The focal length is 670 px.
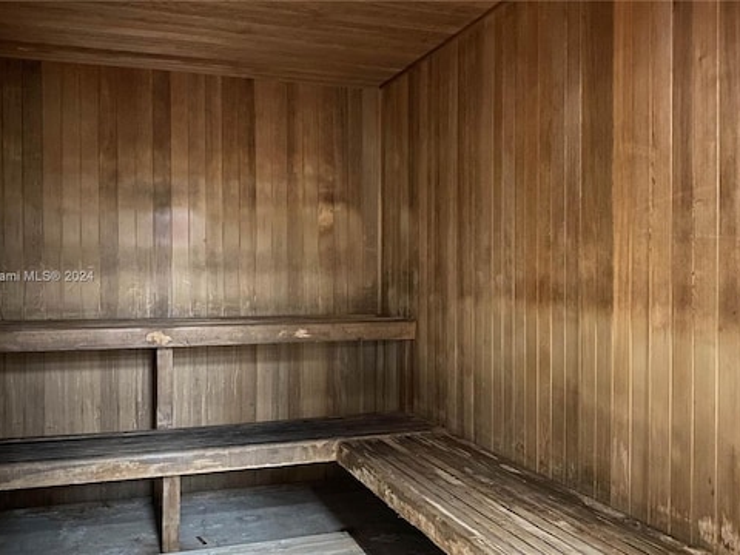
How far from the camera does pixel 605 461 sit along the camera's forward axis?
6.54 ft

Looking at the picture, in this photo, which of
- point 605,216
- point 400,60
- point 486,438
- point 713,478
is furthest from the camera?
point 400,60

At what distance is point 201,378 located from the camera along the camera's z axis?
3.46 meters

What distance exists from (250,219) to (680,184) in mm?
2350

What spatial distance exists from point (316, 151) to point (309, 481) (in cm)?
180

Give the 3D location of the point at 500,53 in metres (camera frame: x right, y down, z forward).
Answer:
(0.49, -0.84, 2.52)

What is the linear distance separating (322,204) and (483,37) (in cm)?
140

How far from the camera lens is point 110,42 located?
3024mm

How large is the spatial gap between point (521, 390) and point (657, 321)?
2.38ft

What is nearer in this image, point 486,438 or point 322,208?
point 486,438

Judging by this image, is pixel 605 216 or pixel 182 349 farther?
pixel 182 349

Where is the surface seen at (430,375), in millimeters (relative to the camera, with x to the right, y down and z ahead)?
(287, 460, 3163)

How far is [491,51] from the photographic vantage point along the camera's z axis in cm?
259

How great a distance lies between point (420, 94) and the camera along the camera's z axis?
3234 mm

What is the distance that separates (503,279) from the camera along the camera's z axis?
2508mm

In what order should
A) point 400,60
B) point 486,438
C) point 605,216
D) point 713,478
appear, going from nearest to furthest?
point 713,478
point 605,216
point 486,438
point 400,60

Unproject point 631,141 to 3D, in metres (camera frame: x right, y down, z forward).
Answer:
(0.74, -0.39, 1.88)

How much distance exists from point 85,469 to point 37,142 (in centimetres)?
159

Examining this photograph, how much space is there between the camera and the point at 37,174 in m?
3.25

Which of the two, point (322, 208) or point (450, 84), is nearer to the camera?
point (450, 84)

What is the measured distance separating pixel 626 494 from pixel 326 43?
7.30 feet

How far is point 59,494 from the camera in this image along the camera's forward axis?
331cm

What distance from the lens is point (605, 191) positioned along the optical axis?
198 centimetres
